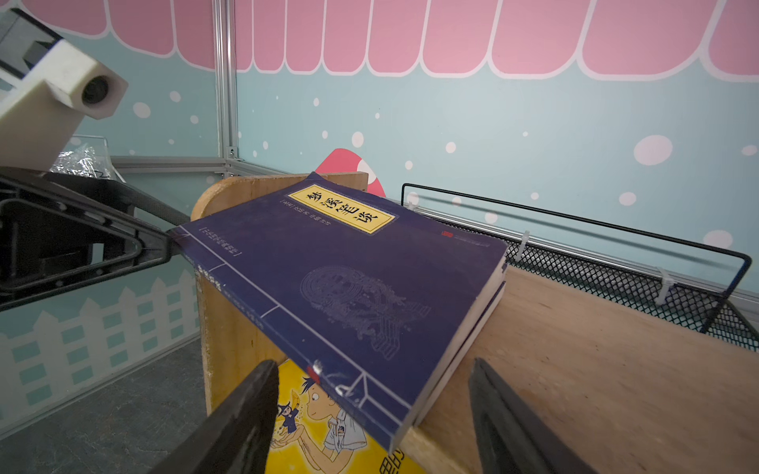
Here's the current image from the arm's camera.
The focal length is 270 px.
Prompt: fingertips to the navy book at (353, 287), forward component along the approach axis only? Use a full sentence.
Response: Looking down the gripper's axis, the fingertips are behind the navy book at (353, 287) by 4.9 cm.

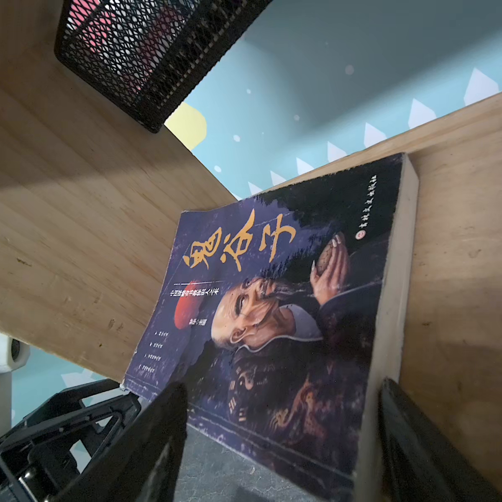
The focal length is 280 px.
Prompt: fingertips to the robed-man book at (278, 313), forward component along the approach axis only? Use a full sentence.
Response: Looking down the gripper's axis, the fingertips are behind the robed-man book at (278, 313) by 4.3 cm.

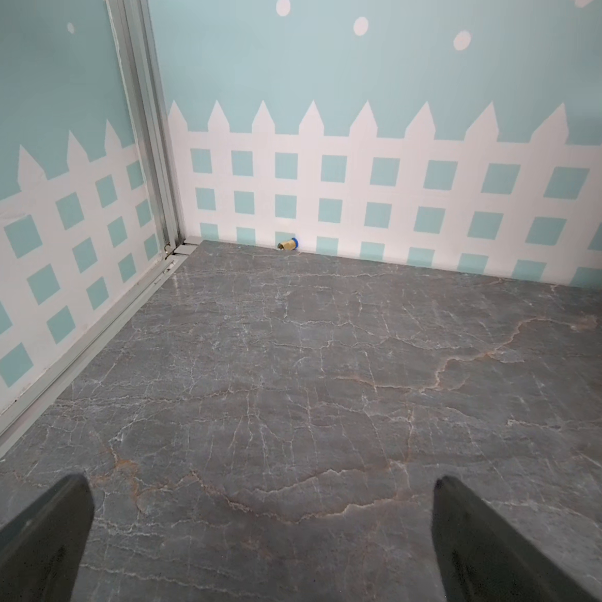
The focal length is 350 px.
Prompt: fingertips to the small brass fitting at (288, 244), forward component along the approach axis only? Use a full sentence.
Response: Looking down the gripper's axis, the fingertips are behind the small brass fitting at (288, 244) by 39.9 cm.

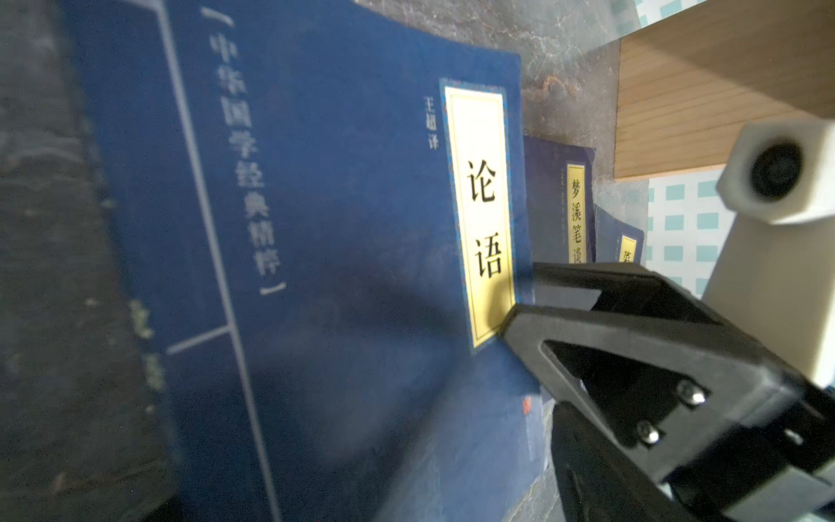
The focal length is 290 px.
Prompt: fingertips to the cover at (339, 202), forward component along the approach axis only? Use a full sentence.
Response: Looking down the gripper's axis, the fingertips are behind the cover at (339, 202) by 1.9 cm.

